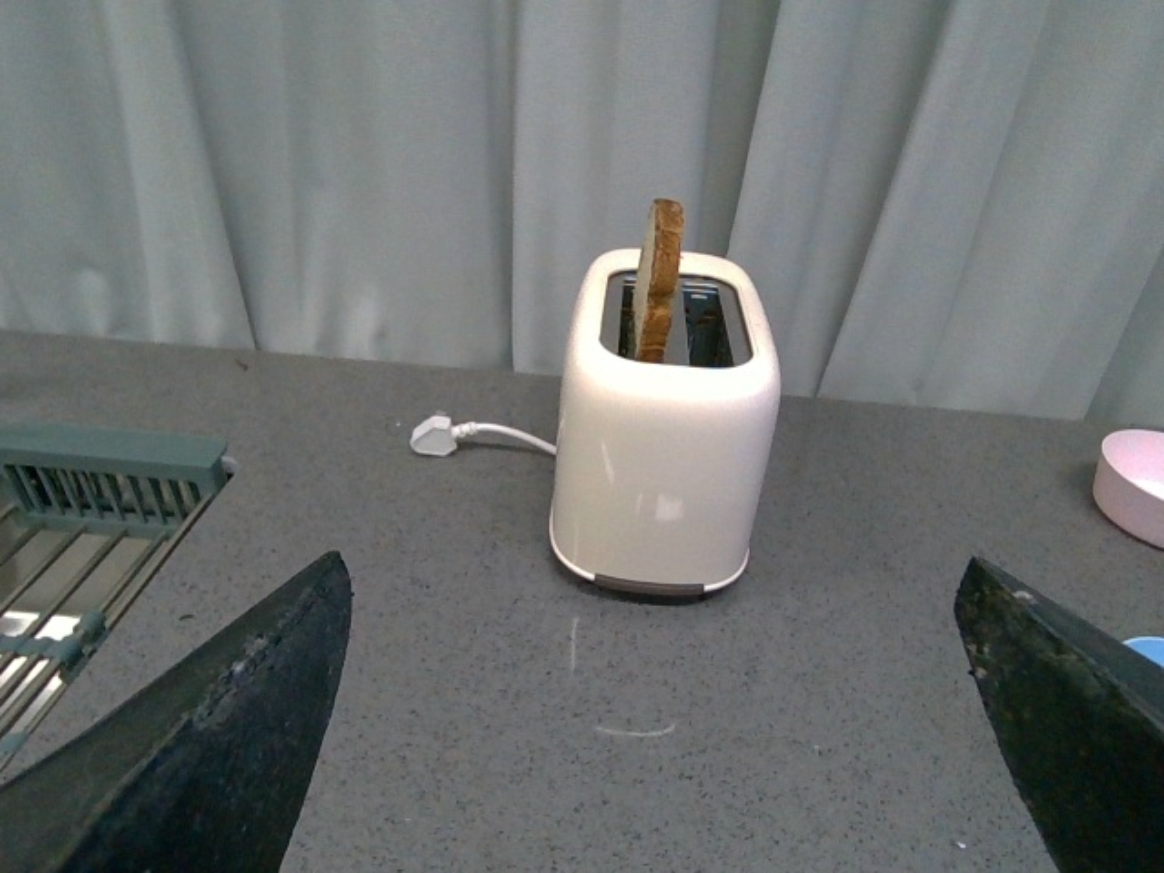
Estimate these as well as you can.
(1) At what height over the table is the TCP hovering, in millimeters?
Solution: The tips are 281 mm up.
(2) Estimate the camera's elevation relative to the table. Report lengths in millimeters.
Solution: It's 352 mm up.
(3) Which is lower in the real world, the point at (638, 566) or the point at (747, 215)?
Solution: The point at (638, 566) is lower.
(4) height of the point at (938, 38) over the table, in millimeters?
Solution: It's 319 mm up.
